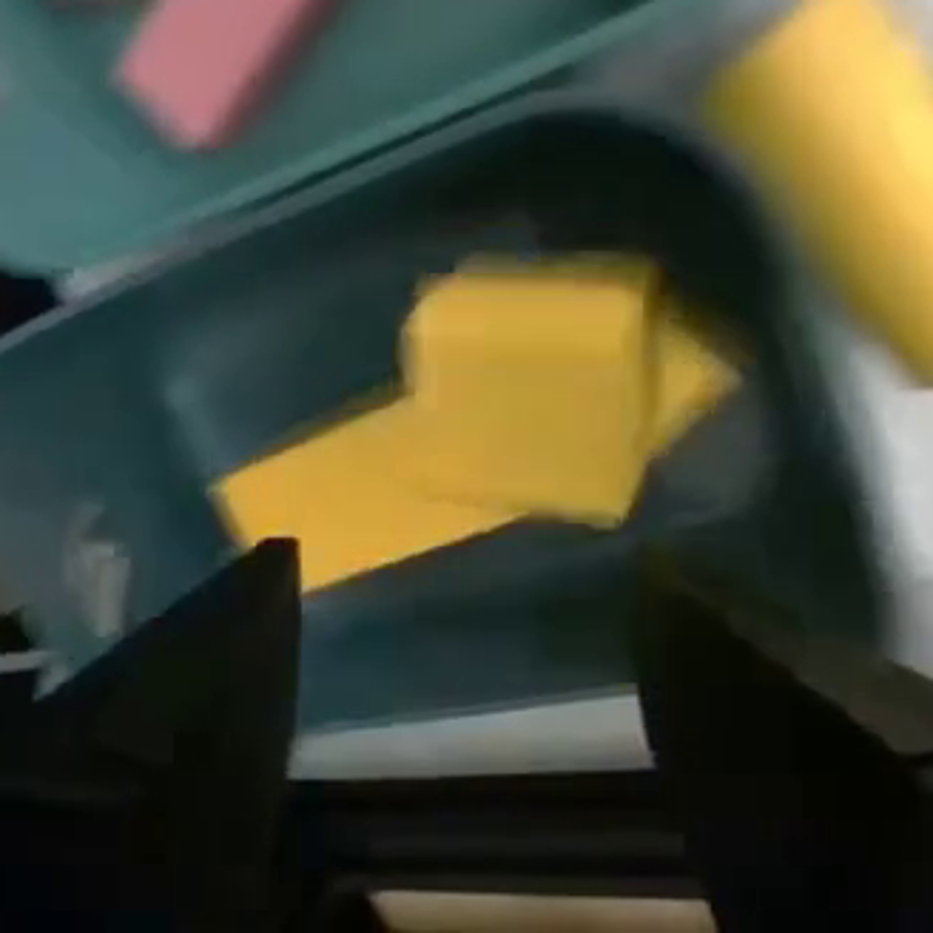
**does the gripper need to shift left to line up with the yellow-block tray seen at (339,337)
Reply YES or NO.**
YES.

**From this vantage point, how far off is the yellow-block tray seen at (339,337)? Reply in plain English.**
The yellow-block tray seen at (339,337) is at a depth of 0.203 m.

